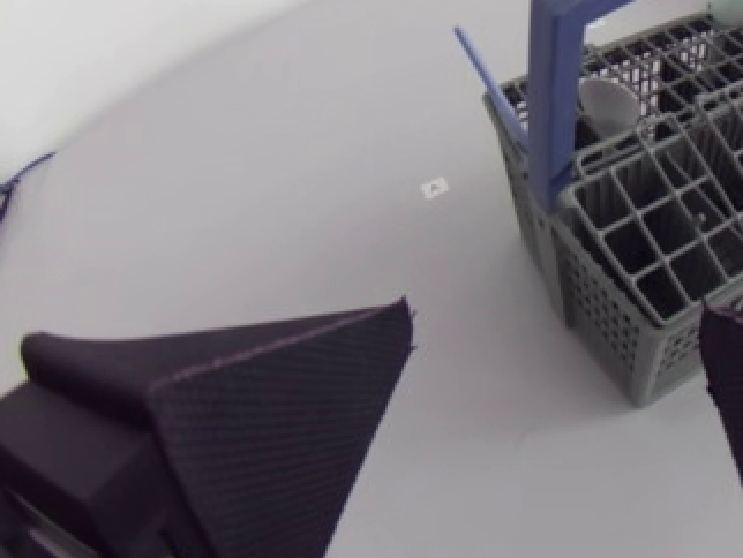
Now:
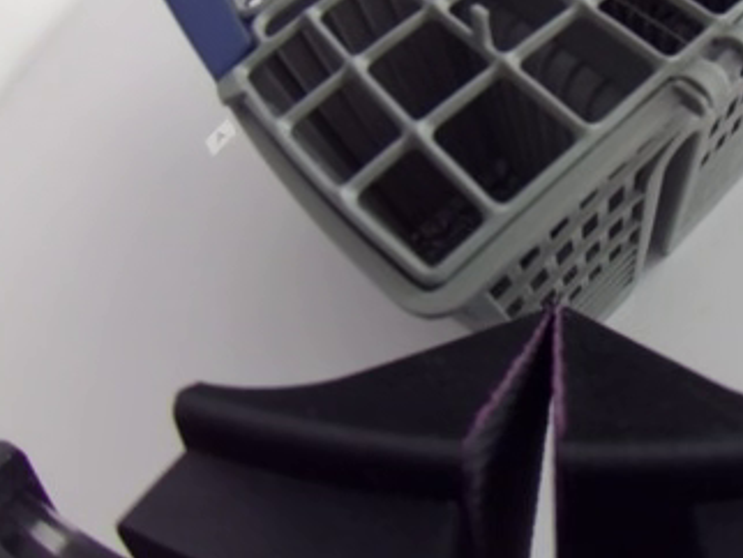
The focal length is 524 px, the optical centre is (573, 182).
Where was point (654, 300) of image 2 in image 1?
hidden
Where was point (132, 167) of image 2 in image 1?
[347, 182]
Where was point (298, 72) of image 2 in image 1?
[595, 207]
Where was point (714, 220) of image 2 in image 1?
out of view
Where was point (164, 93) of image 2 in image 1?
[383, 135]
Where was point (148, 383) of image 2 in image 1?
hidden
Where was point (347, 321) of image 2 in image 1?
[517, 338]
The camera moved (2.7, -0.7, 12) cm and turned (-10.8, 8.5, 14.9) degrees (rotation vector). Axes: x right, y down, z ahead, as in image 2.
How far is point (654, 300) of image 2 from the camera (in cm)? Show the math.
Match in image 1: hidden, so can't triangulate
Depth by eye ≈ 18.1 cm
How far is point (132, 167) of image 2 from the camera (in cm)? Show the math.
Match in image 1: (347, 182)
Lens distortion: too large to triangulate
Depth by eye ≈ 22.7 cm
